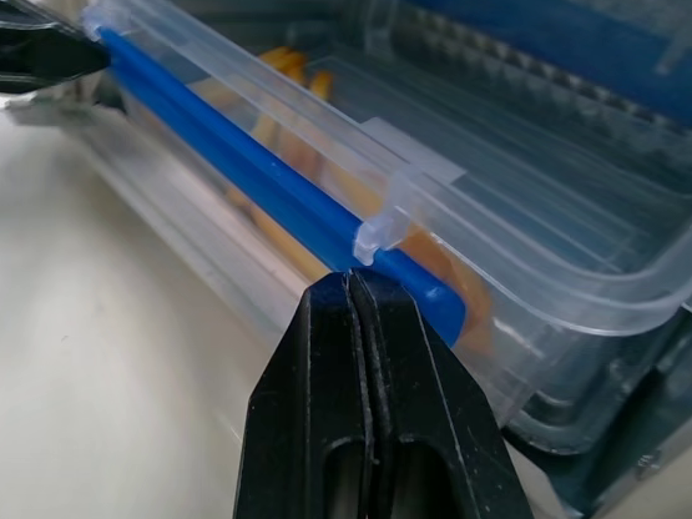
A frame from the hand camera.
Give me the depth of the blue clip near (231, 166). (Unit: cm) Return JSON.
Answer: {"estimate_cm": 13.4}
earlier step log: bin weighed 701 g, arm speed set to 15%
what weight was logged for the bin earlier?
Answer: 701 g
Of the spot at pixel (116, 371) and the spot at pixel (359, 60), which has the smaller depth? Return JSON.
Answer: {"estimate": "spot at pixel (116, 371)"}
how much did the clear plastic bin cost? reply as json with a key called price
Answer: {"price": "can't tell from the photo"}
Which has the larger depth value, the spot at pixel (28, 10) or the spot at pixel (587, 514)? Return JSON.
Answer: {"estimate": "spot at pixel (28, 10)"}
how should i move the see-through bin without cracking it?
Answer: support it from below and don't squeeze hard
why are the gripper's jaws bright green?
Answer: they aren't, they're black
